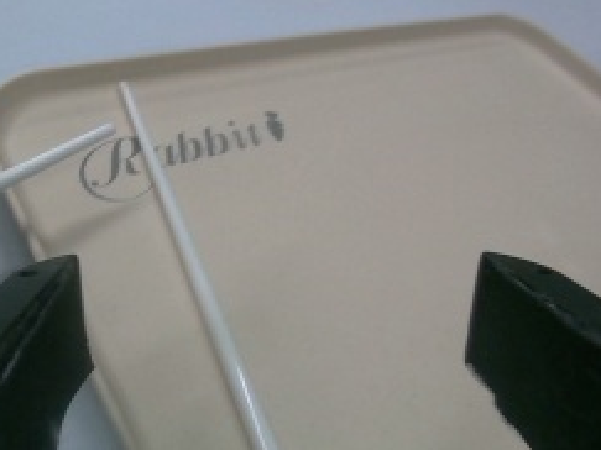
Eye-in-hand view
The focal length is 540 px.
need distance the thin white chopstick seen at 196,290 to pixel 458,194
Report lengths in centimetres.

About 14.5 centimetres.

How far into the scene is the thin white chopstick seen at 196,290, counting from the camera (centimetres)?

About 18.0 centimetres.

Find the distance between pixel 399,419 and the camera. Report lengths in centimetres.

About 17.9 centimetres.

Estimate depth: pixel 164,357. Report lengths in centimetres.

About 16.1 centimetres.

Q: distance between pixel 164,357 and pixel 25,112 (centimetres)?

About 11.7 centimetres.

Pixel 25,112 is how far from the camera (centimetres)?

About 20.3 centimetres.

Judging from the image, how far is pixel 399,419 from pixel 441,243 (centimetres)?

About 8.7 centimetres.

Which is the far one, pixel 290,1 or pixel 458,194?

Pixel 290,1.

